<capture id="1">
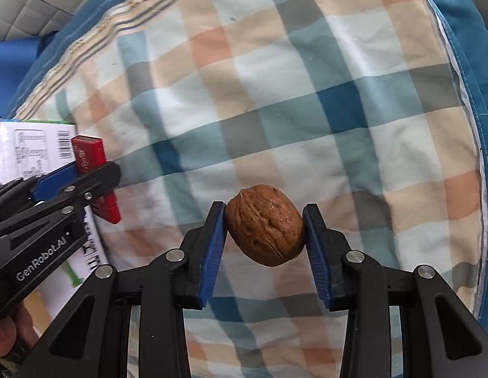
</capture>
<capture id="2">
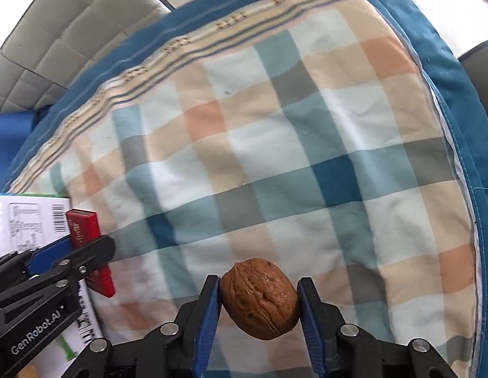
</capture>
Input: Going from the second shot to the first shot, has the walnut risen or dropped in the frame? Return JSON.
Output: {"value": "risen"}
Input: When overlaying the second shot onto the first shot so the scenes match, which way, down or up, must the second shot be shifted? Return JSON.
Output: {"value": "up"}
